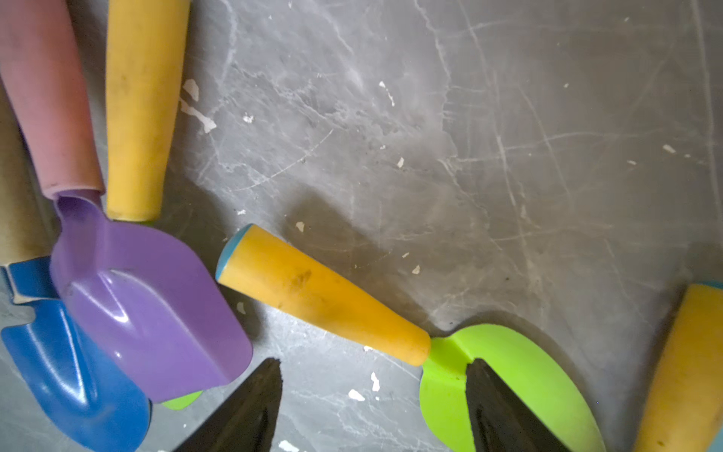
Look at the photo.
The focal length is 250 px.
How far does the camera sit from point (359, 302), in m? Approx. 0.117 meters
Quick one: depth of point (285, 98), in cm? Approx. 12.4 centimeters
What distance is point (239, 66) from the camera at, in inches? Approx. 4.8 inches
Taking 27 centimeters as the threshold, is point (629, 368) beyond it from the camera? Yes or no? No
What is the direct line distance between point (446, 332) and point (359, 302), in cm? Approx. 5.6 centimeters
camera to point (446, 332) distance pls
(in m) Approx. 0.139 meters
